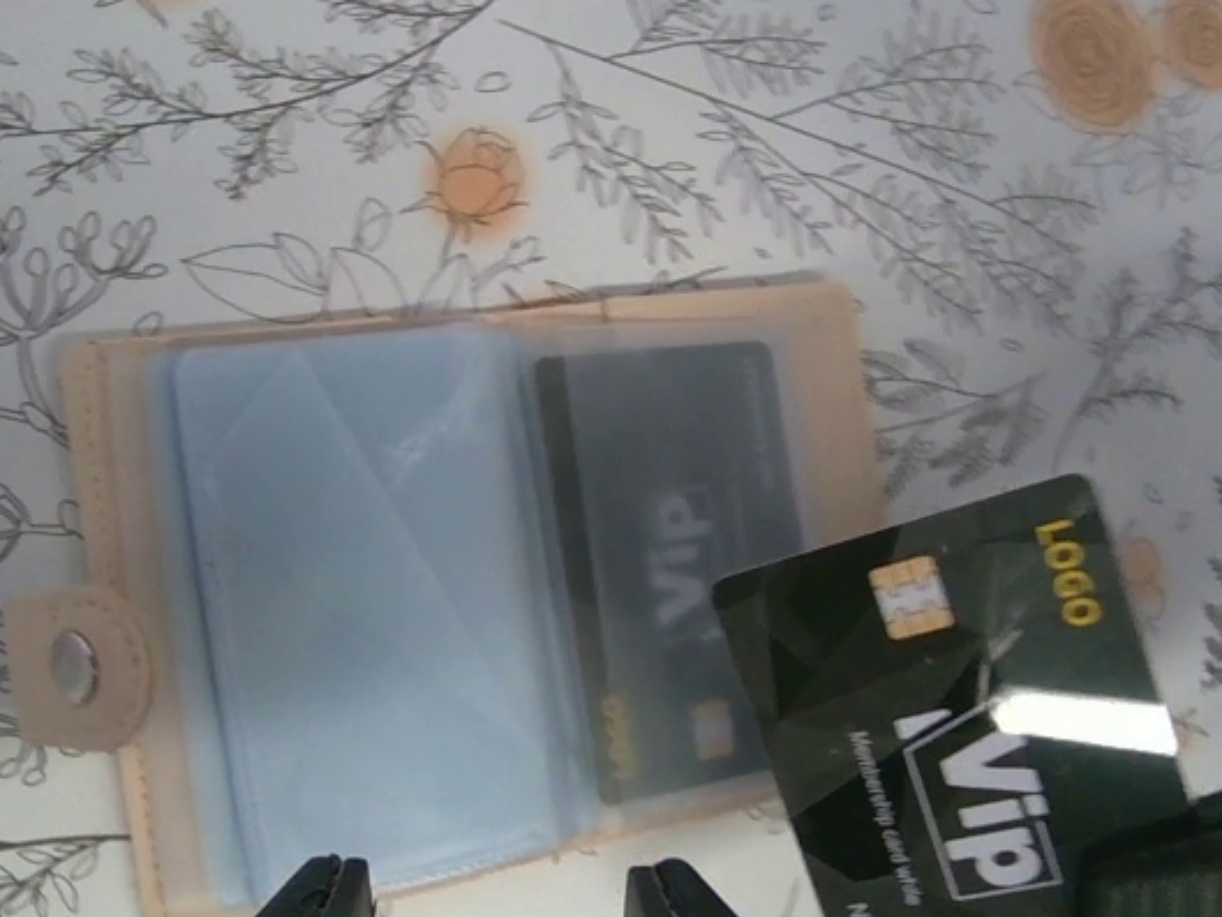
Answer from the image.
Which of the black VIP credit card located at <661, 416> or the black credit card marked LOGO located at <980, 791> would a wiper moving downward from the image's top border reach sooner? the black VIP credit card
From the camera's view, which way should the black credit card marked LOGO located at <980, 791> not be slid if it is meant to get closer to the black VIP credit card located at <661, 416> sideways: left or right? right
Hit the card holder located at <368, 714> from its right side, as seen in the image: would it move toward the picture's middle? no
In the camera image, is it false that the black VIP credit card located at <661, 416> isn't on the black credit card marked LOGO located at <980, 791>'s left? yes
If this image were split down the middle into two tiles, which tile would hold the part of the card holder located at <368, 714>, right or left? left
